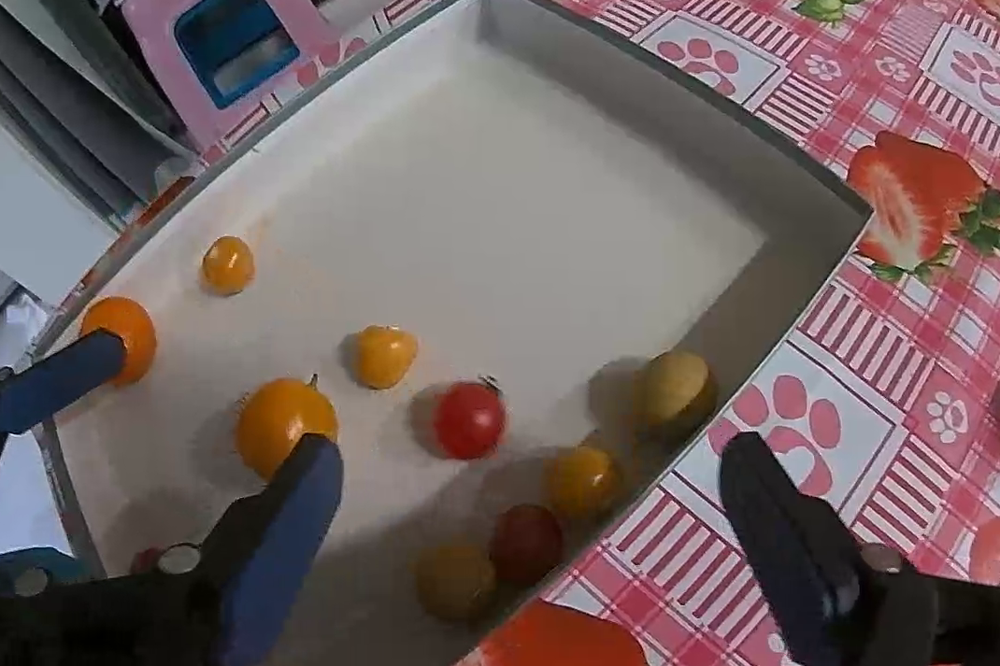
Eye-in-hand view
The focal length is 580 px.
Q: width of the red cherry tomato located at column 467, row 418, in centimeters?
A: Approximately 2.3 cm.
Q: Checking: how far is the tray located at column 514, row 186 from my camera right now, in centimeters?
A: Looks like 23.1 cm.
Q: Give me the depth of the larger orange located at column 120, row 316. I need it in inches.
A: It's about 7.9 in away.
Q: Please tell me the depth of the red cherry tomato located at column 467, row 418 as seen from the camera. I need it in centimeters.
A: The red cherry tomato located at column 467, row 418 sits about 17.7 cm away.
